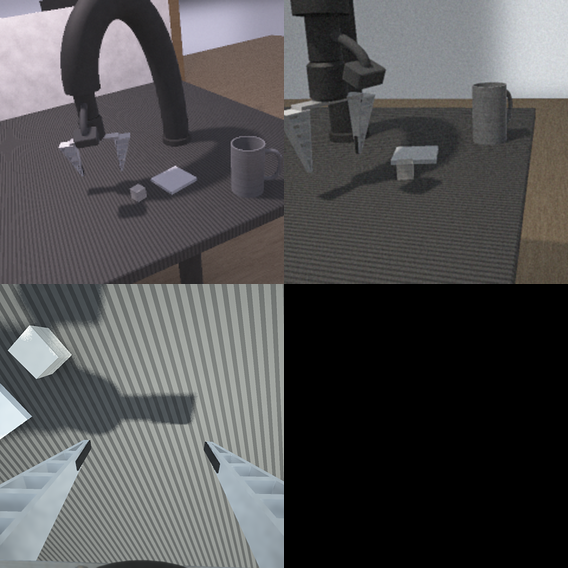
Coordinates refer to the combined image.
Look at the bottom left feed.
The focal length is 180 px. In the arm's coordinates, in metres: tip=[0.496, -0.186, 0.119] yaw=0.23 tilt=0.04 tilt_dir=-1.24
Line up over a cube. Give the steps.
Cube: pixel (39, 351)
Where the gripper would land: (146, 424)
Offset right in the image ~ -0.079 m
Offset up in the image ~ 0.068 m
Image right, in the arm's axes = (cos(yaw), sin(yaw)) = (cos(0.23), sin(0.23)) = (0.974, 0.228)
Image up, in the arm's axes = (-sin(yaw), cos(yaw)) = (-0.228, 0.974)
Move = offset right * image right + offset up * image up = -0.079 * (0.974, 0.228) + 0.068 * (-0.228, 0.974) = (-0.092, 0.048) m
New position = tip + move = (0.496, -0.186) + (-0.092, 0.048) = (0.404, -0.138) m
Length of the move = sqrt((-0.092)**2 + 0.048**2) = 0.104 m
Lined up to begin with (within 0.02 m)? 0.104 >= 0.02, so no
